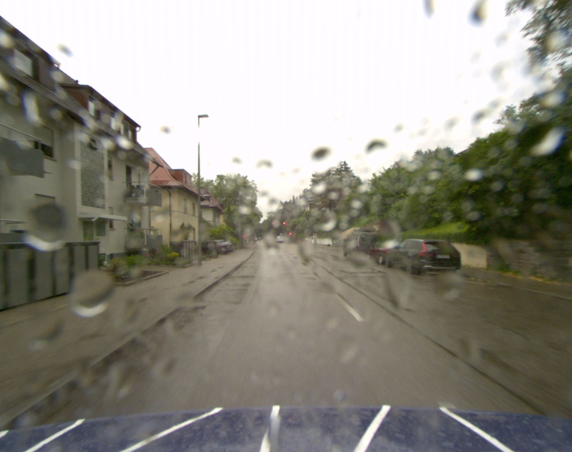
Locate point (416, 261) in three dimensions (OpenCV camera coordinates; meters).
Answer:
(5.24, 1.48, 13.32)

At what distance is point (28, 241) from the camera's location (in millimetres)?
10240

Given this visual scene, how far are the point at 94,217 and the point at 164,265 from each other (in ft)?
13.6

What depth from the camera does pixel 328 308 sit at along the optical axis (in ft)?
27.9

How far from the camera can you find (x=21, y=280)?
6.84m

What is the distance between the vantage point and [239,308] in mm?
7744

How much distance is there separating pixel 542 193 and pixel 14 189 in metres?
18.7

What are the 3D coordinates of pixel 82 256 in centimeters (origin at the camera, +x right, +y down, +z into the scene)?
(-581, 88, 909)

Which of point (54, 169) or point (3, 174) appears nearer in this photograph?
point (3, 174)

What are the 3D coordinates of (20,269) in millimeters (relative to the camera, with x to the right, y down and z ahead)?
(-5731, 940, 6823)

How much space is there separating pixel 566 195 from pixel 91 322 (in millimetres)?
14427

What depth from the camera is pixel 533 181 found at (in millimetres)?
11286

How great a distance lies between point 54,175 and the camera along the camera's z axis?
1350cm

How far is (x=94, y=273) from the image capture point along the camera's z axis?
9739mm

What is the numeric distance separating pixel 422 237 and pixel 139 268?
799 inches

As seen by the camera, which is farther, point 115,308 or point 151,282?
point 151,282

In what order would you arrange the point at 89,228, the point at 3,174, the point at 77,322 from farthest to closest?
the point at 89,228
the point at 3,174
the point at 77,322

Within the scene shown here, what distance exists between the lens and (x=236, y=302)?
8516 millimetres

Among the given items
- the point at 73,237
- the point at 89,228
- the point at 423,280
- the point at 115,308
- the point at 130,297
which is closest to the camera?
the point at 115,308

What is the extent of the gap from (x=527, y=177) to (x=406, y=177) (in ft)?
106

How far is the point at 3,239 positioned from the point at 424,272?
1428 cm

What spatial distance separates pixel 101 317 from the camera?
22.2ft

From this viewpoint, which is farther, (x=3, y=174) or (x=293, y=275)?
(x=293, y=275)
